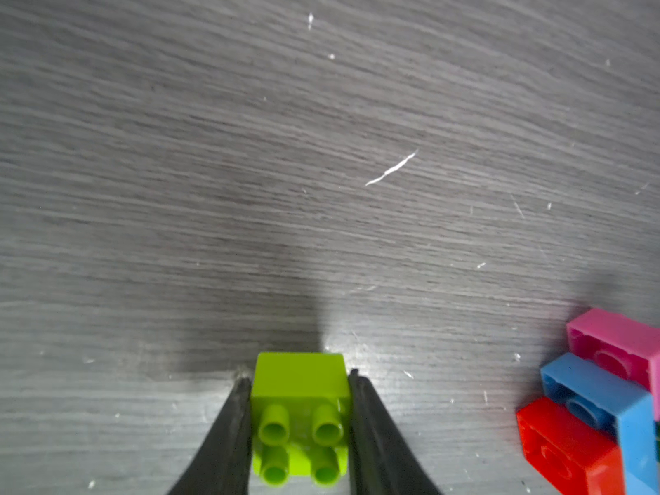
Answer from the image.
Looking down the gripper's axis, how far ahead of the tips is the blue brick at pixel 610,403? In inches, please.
0.4
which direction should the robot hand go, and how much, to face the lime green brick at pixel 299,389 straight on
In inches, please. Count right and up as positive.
(+0.0, +0.5)
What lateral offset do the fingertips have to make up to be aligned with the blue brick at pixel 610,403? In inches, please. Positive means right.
+5.1
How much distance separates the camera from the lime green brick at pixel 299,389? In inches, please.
3.3
